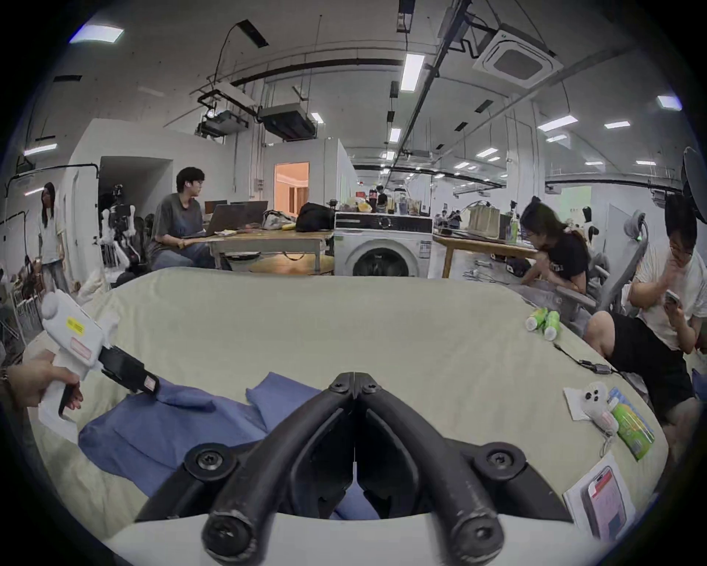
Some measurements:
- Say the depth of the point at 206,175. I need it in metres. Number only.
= 4.06
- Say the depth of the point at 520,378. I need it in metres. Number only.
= 0.30
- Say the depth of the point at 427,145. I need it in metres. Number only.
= 6.80
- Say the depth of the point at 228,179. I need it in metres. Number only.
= 4.84
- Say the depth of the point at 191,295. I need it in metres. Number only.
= 0.63
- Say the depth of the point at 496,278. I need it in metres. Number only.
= 3.02
